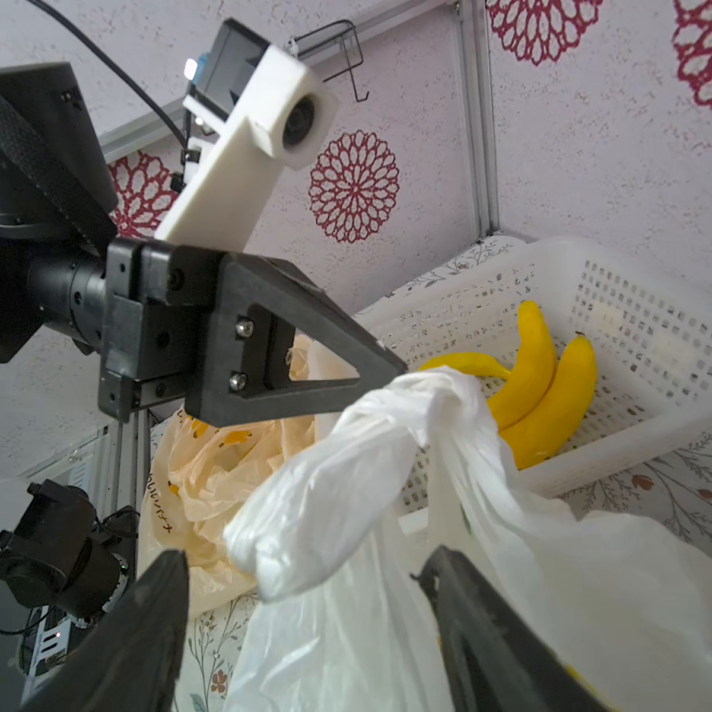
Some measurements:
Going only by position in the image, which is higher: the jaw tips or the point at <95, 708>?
the jaw tips

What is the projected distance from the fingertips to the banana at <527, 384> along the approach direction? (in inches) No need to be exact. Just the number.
11

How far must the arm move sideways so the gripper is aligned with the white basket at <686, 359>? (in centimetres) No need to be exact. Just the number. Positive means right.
+34

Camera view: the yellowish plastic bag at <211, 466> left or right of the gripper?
left

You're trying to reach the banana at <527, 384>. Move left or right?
right

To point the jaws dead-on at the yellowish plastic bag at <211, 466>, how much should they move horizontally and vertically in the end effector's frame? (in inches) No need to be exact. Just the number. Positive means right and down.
(-4, +8)

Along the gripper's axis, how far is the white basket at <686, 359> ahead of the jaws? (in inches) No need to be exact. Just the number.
10

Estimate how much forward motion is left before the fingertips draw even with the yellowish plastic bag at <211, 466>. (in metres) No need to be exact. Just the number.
0.25

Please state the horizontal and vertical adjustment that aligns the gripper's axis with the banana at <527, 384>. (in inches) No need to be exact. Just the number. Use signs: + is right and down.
(+8, +5)

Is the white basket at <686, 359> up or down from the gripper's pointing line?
down

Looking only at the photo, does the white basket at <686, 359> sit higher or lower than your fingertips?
higher

